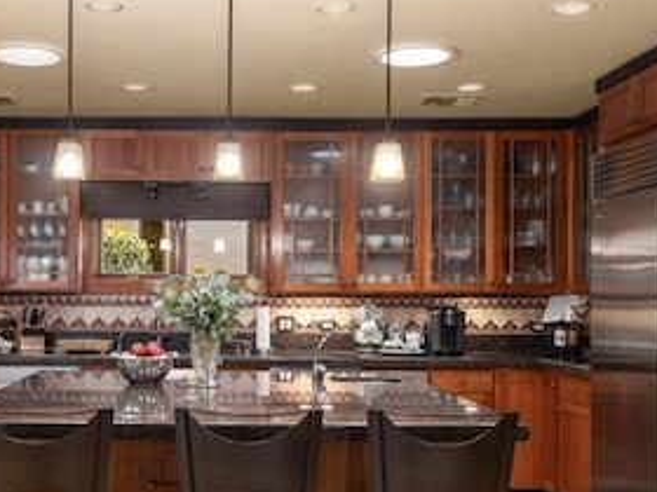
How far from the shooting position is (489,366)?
226 inches

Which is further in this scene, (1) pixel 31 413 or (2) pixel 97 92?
(2) pixel 97 92

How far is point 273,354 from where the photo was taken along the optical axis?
5.75 meters

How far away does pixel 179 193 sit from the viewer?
19.5 ft

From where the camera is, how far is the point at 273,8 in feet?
12.3

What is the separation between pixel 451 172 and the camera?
6.25 meters

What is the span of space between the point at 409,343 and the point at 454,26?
2.74m

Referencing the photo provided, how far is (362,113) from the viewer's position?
6.04m

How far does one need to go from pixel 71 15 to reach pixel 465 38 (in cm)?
189

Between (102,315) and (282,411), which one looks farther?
(102,315)

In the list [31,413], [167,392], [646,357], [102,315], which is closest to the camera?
[31,413]

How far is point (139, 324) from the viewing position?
613 centimetres

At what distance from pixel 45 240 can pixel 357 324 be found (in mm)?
2371

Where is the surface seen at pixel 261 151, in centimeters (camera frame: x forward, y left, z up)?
(606, 49, 67)

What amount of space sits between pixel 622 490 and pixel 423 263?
2167 millimetres

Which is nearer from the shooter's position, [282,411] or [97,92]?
[282,411]

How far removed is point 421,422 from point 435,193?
362 centimetres

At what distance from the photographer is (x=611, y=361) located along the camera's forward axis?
184 inches

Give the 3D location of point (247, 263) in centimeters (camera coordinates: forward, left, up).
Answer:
(611, 59, -13)

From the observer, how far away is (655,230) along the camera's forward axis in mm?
4268

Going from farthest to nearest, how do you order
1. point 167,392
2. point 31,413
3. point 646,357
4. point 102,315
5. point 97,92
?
point 102,315 → point 97,92 → point 646,357 → point 167,392 → point 31,413

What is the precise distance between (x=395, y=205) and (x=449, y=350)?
1.09 m

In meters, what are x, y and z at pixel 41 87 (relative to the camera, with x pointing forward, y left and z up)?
(5.02, 1.75, 0.97)
